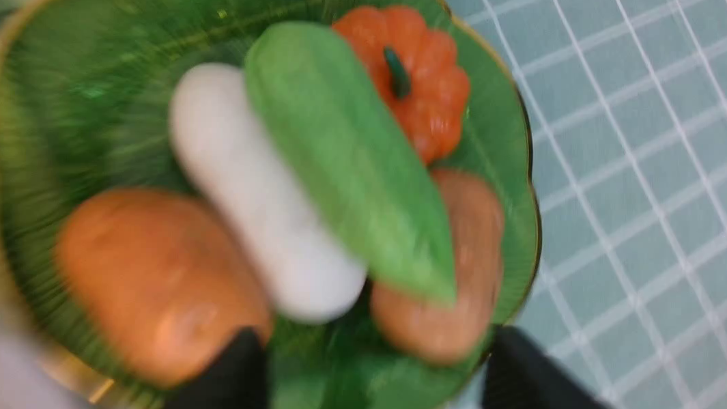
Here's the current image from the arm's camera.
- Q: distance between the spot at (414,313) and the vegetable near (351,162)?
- 0.080 m
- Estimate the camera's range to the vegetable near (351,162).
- 0.229 m
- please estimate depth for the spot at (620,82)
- 0.401 m
